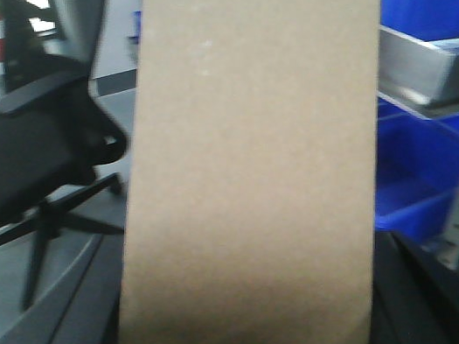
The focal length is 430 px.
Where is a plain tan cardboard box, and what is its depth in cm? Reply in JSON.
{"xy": [249, 240], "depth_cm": 7.9}
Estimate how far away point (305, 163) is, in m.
0.081
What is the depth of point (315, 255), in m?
0.079
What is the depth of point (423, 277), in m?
0.084
